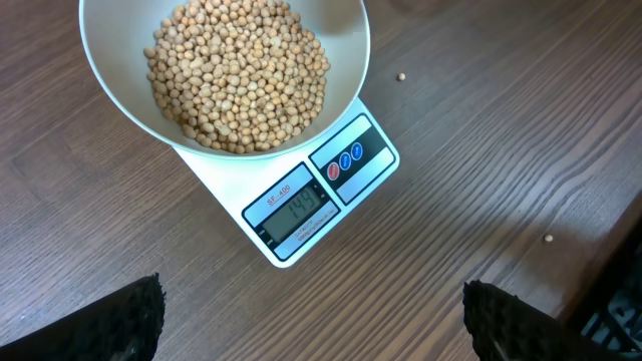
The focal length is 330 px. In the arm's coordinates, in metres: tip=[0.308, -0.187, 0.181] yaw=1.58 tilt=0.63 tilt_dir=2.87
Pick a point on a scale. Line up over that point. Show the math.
Scale: pixel (226, 186)
Going straight down, the gripper lands at: (276, 252)
Gap right in the image ≈ -0.043 m
Gap up in the image ≈ 0.051 m
Image right, in the arm's axes = (cos(yaw), sin(yaw)) = (cos(1.58), sin(1.58)) = (-0.009, 1.000)
Image up, in the arm's axes = (-sin(yaw), cos(yaw)) = (-1.000, -0.009)
Move = gap right × image right + gap up × image up = -0.043 × (-0.009, 1.000) + 0.051 × (-1.000, -0.009) = (-0.051, -0.043) m
New position = tip + move = (0.308, -0.187) + (-0.051, -0.043) = (0.257, -0.230) m
Distance to move = √((-0.051)² + (-0.043)²) = 0.067 m
Lined up before the move (within 0.02 m)? 0.067 ≥ 0.02, so no
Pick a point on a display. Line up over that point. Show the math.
Display: pixel (299, 213)
Going straight down, the gripper lands at: (276, 252)
Gap right in the image ≈ 0.017 m
Gap up in the image ≈ 0.032 m
Image right, in the arm's axes = (cos(yaw), sin(yaw)) = (cos(1.58), sin(1.58)) = (-0.009, 1.000)
Image up, in the arm's axes = (-sin(yaw), cos(yaw)) = (-1.000, -0.009)
Move = gap right × image right + gap up × image up = 0.017 × (-0.009, 1.000) + 0.032 × (-1.000, -0.009) = (-0.032, 0.017) m
New position = tip + move = (0.308, -0.187) + (-0.032, 0.017) = (0.276, -0.170) m
Distance to move = √((-0.032)² + 0.017²) = 0.036 m
Lined up before the move (within 0.02 m)? 0.036 ≥ 0.02, so no
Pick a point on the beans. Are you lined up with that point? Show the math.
Beans: pixel (241, 69)
Going straight down, the gripper lands at: (276, 252)
Gap right in the image ≈ -0.034 m
Gap up in the image ≈ 0.132 m
Image right, in the arm's axes = (cos(yaw), sin(yaw)) = (cos(1.58), sin(1.58)) = (-0.009, 1.000)
Image up, in the arm's axes = (-sin(yaw), cos(yaw)) = (-1.000, -0.009)
Move = gap right × image right + gap up × image up = -0.034 × (-0.009, 1.000) + 0.132 × (-1.000, -0.009) = (-0.132, -0.035) m
New position = tip + move = (0.308, -0.187) + (-0.132, -0.035) = (0.176, -0.222) m
Distance to move = √((-0.132)² + (-0.035)²) = 0.137 m
Lined up (within 0.02 m)? 0.137 ≥ 0.02, so no
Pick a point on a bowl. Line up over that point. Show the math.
Bowl: pixel (110, 50)
Going straight down, the gripper lands at: (276, 252)
Gap right in the image ≈ -0.107 m
Gap up in the image ≈ 0.122 m
Image right, in the arm's axes = (cos(yaw), sin(yaw)) = (cos(1.58), sin(1.58)) = (-0.009, 1.000)
Image up, in the arm's axes = (-sin(yaw), cos(yaw)) = (-1.000, -0.009)
Move = gap right × image right + gap up × image up = -0.107 × (-0.009, 1.000) + 0.122 × (-1.000, -0.009) = (-0.121, -0.108) m
New position = tip + move = (0.308, -0.187) + (-0.121, -0.108) = (0.187, -0.295) m
Distance to move = √((-0.121)² + (-0.108)²) = 0.162 m
Lined up before the move (within 0.02 m)? 0.162 ≥ 0.02, so no
